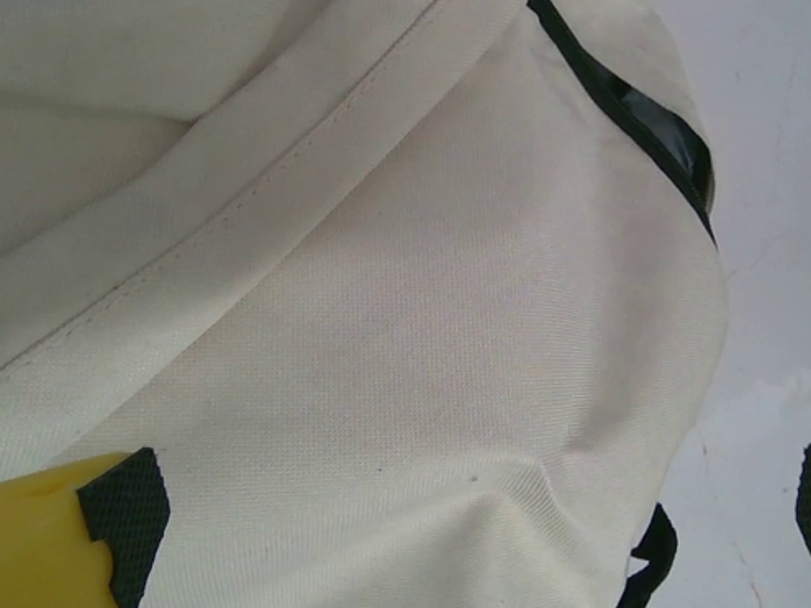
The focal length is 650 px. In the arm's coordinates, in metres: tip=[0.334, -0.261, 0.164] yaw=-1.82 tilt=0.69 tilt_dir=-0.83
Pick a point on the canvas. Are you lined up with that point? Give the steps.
Canvas: pixel (354, 310)
Spot straight below the gripper: (352, 402)
Offset right in the picture ≈ 0.001 m
Offset up in the picture ≈ 0.024 m
Picture right, in the arm's axes = (cos(yaw), sin(yaw)) = (cos(-1.82), sin(-1.82)) = (-0.247, -0.969)
Picture up, in the arm's axes = (-sin(yaw), cos(yaw)) = (0.969, -0.247)
Move = offset right · picture right + offset up · picture up = 0.001 · (-0.247, -0.969) + 0.024 · (0.969, -0.247) = (0.023, -0.007) m
Goal = tip + move = (0.334, -0.261) + (0.023, -0.007) = (0.357, -0.268) m
Distance to move = √(0.023² + (-0.007)²) = 0.024 m
Lined up (within 0.02 m)? 0.024 ≥ 0.02, so no
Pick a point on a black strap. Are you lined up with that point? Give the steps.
Black strap: pixel (623, 117)
Spot straight below the gripper: (352, 402)
Offset right in the picture ≈ 0.114 m
Offset up in the picture ≈ 0.098 m
Picture right, in the arm's axes = (cos(yaw), sin(yaw)) = (cos(-1.82), sin(-1.82)) = (-0.247, -0.969)
Picture up, in the arm's axes = (-sin(yaw), cos(yaw)) = (0.969, -0.247)
Move = offset right · picture right + offset up · picture up = 0.114 · (-0.247, -0.969) + 0.098 · (0.969, -0.247) = (0.067, -0.135) m
Goal = tip + move = (0.334, -0.261) + (0.067, -0.135) = (0.401, -0.396) m
Distance to move = √(0.067² + (-0.135)²) = 0.151 m
Lined up (within 0.02 m)? 0.151 ≥ 0.02, so no
